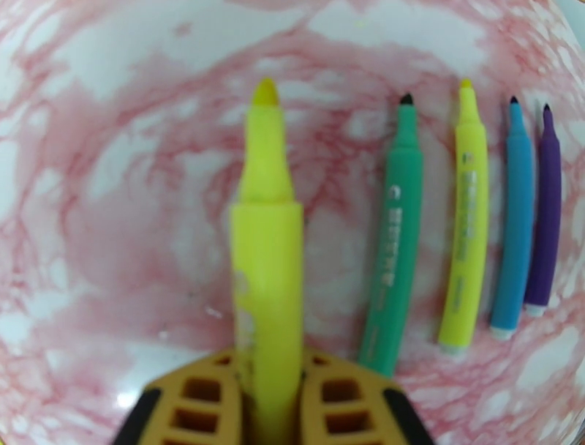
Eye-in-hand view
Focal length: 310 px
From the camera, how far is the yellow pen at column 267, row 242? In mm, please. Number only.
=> 58
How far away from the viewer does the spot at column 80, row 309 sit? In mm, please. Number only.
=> 107
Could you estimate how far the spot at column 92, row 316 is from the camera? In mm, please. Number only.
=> 107
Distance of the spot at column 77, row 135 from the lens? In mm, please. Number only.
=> 112
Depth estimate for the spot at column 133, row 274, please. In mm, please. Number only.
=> 109
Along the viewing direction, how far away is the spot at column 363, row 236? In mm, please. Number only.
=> 113
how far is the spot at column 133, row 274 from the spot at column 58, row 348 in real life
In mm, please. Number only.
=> 63
